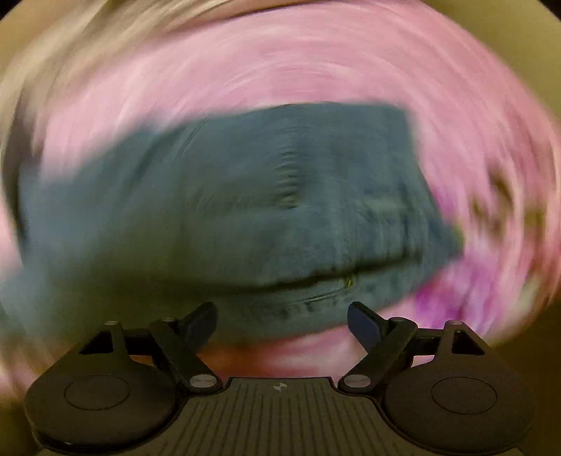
**Question:** need distance the surface at [189, 205] to the surface at [143, 264]
No need to be exact.
**Answer:** 0.07m

**Question:** Could you estimate how far the surface at [189, 205] is from the camera? No need to be exact.
**Answer:** 0.25m

**Question:** Quick check: how far is the surface at [234, 232] from the surface at [290, 331]? No need to be exact.
**Answer:** 0.10m

**Question:** How much distance separates the camera from the surface at [143, 264]? No need to be exact.
**Answer:** 0.23m

**Question:** Along the viewing direction, how far away is the surface at [168, 73]? No need to be exact.
**Answer:** 0.38m

**Question:** In terms of depth, which comes first from the camera: the surface at [234, 232] or the surface at [216, 125]?
**Answer:** The surface at [234, 232]

**Question:** I'm checking: the surface at [290, 331] further than 0.1m from the camera? Reply YES or NO.
**Answer:** YES

